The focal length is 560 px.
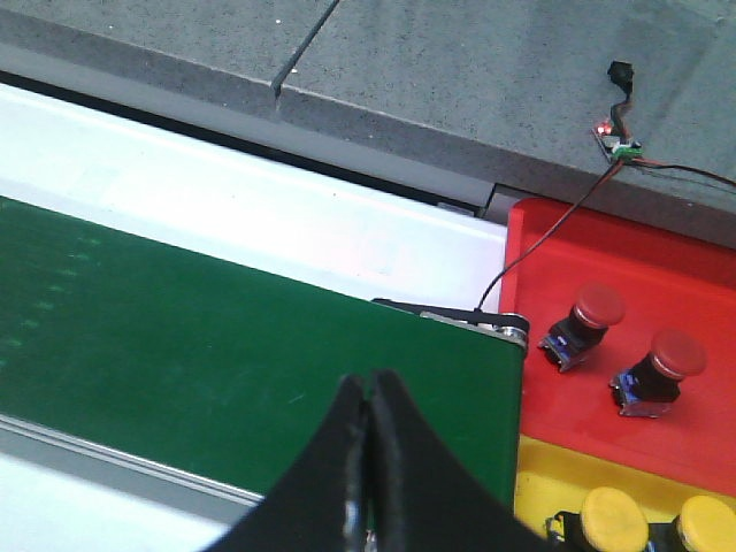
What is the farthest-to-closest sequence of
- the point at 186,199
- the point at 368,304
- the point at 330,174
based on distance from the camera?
the point at 330,174, the point at 186,199, the point at 368,304

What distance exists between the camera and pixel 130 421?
1.066 ft

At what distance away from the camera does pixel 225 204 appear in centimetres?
54.7

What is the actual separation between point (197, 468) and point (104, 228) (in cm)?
19.5

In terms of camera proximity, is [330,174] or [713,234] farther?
[330,174]

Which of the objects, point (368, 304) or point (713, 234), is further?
point (713, 234)

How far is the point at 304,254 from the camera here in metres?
0.519

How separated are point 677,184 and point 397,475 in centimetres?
51.2

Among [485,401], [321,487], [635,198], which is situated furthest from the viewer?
[635,198]

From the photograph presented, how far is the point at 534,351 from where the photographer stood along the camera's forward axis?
47.7cm

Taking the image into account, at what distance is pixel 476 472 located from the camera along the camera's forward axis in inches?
13.18

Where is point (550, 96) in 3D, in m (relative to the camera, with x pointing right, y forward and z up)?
(0.186, 0.571, 0.167)

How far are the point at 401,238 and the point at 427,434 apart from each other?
0.463 m

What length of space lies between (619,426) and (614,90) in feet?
1.144

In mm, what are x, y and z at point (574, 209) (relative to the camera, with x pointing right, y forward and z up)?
(191, 516, 48)

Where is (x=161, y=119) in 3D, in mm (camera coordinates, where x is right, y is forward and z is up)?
(-213, 599, 151)

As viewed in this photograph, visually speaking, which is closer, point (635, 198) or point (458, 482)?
point (458, 482)

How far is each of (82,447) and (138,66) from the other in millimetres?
370

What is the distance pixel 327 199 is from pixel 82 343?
0.281m

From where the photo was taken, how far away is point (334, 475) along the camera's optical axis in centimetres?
7.7

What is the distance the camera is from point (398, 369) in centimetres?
37.1

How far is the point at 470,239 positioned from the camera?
1.834 ft

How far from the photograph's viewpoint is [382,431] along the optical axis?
9.0 cm
